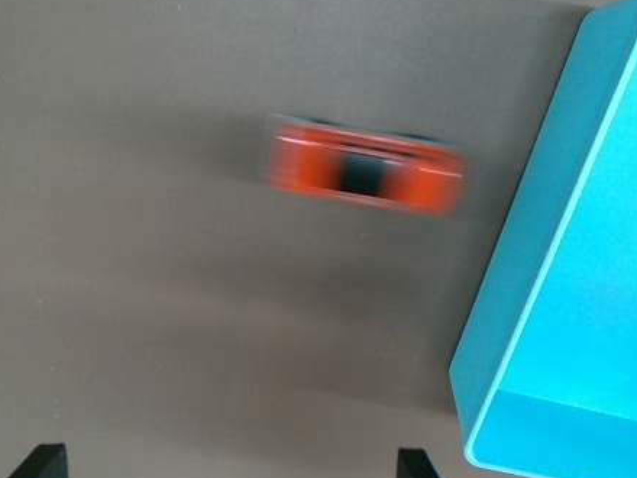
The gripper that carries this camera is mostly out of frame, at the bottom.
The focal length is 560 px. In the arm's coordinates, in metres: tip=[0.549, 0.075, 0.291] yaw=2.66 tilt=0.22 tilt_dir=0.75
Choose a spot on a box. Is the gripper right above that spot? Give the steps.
Box: at (594, 378)
Spot straight below the gripper: (283, 216)
Offset right in the picture ≈ 0.264 m
Offset up in the picture ≈ -0.141 m
Picture right, in the arm's axes = (cos(yaw), sin(yaw)) = (cos(2.66), sin(2.66)) = (-0.886, 0.463)
Picture up, in the arm's axes = (-sin(yaw), cos(yaw)) = (-0.463, -0.886)
Move = offset right × picture right + offset up × picture up = 0.264 × (-0.886, 0.463) + (-0.141) × (-0.463, -0.886) = (-0.169, 0.247) m
Goal = tip + move = (0.549, 0.075) + (-0.169, 0.247) = (0.380, 0.322) m
Distance to move = √((-0.169)² + 0.247²) = 0.299 m
Lined up (within 0.02 m)? 0.299 ≥ 0.02, so no
